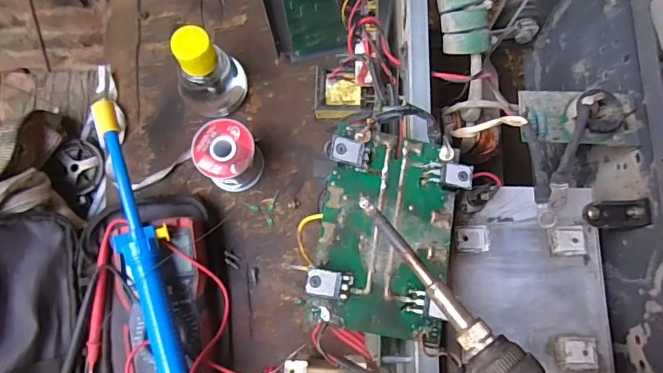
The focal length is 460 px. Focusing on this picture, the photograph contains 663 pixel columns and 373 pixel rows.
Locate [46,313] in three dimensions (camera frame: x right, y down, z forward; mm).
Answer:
(-285, 127, 461)

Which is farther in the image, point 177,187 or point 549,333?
point 177,187

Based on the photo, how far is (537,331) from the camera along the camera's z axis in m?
0.343

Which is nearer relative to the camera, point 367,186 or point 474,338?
point 474,338

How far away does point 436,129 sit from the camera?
31.8 centimetres

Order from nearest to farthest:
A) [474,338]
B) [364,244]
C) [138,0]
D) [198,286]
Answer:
[474,338] < [364,244] < [198,286] < [138,0]

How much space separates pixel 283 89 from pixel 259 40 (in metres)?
0.075

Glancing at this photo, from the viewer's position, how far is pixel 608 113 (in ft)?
1.132

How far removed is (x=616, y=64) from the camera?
0.387 metres

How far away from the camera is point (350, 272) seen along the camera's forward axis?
0.282 m

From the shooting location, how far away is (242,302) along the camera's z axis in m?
0.498

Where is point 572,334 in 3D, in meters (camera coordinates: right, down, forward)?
(0.178, 0.109, 0.340)

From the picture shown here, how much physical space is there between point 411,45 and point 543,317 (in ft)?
0.743

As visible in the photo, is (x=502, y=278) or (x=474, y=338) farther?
(x=502, y=278)

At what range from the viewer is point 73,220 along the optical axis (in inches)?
18.89

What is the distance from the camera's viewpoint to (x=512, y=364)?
0.158 m

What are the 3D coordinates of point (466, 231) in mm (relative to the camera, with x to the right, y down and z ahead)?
(105, 35, 360)

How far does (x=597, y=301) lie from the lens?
1.133ft

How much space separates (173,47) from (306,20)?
136 millimetres

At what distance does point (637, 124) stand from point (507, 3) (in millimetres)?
199

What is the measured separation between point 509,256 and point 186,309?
306mm

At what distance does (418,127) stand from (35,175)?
399mm

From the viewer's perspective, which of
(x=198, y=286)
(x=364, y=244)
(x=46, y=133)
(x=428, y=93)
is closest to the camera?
(x=364, y=244)
